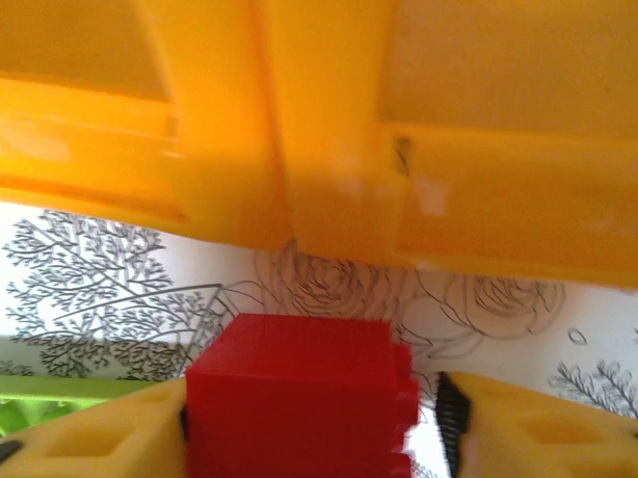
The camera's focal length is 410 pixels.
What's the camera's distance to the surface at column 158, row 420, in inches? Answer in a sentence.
The camera sees the surface at column 158, row 420 at a depth of 2.7 inches.
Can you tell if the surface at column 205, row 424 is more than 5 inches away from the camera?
no
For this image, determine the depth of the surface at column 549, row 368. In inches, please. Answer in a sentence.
The camera depth at the surface at column 549, row 368 is 3.8 inches.
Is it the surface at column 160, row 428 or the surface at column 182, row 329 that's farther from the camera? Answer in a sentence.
Ranking the surface at column 160, row 428 and the surface at column 182, row 329 by depth, the farther comes out as the surface at column 182, row 329.
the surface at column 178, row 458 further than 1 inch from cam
yes
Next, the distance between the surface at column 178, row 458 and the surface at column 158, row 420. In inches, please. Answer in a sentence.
The real-world distance between the surface at column 178, row 458 and the surface at column 158, row 420 is approximately 0.4 inches.
